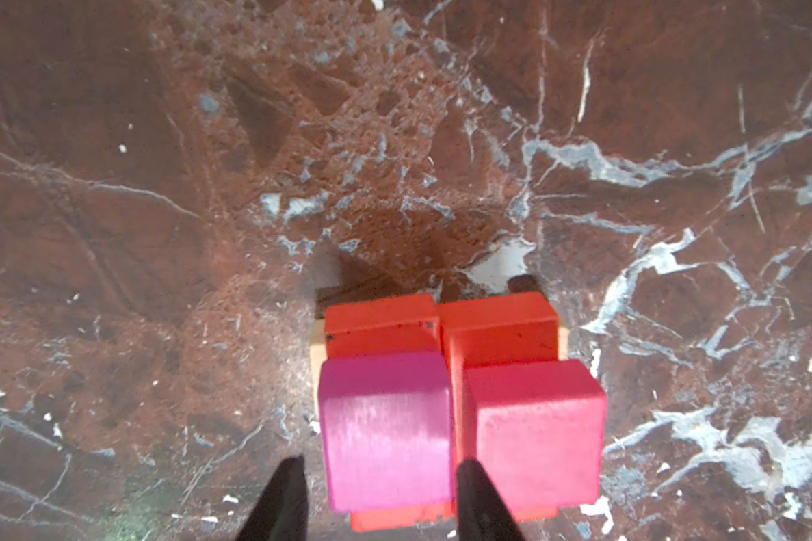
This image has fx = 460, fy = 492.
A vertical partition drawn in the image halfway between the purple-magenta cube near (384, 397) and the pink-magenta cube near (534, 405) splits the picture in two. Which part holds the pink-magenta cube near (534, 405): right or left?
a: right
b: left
a: right
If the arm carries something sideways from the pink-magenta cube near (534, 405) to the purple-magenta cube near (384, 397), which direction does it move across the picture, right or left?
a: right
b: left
b: left
